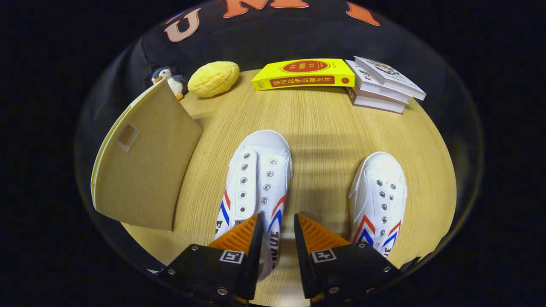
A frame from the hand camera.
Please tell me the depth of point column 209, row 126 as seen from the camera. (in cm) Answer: 29.2 cm
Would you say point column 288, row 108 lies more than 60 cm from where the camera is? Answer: No
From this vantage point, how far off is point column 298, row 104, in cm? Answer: 29.1 cm
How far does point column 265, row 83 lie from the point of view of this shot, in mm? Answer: 316 mm
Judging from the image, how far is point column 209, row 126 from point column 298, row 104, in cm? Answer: 21.5 cm
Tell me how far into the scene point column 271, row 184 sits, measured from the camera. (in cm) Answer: 15.4 cm
